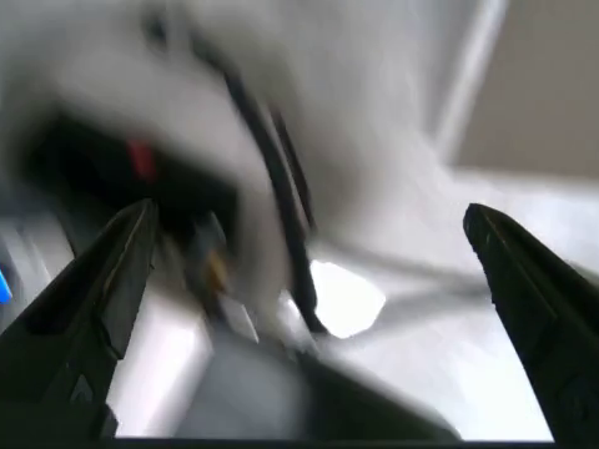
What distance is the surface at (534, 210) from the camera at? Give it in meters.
It's 0.724 m away.
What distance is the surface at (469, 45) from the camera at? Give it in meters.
It's 0.689 m away.
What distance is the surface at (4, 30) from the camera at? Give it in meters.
It's 0.728 m away.
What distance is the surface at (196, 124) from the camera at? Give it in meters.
It's 0.727 m away.
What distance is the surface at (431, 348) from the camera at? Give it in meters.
It's 0.806 m away.
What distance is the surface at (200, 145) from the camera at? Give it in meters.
It's 0.734 m away.
